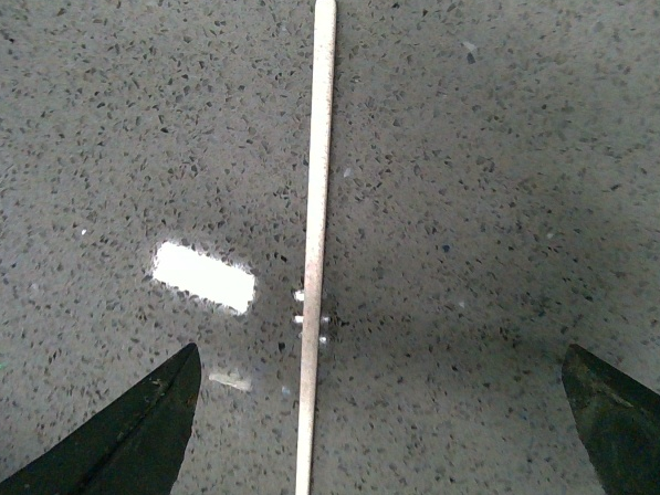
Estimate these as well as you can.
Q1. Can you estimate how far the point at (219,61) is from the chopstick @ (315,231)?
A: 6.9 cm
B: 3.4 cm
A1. A

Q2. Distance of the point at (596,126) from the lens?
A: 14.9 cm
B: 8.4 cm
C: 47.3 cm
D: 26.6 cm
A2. A

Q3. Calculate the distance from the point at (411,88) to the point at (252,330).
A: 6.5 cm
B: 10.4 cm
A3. B

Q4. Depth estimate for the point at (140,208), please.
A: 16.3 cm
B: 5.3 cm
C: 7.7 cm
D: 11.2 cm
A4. A

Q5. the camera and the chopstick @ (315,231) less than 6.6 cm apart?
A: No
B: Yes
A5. A

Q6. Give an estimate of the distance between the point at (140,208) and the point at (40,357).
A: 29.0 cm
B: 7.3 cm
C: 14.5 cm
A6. B

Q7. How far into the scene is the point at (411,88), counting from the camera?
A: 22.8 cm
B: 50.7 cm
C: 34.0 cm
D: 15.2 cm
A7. D

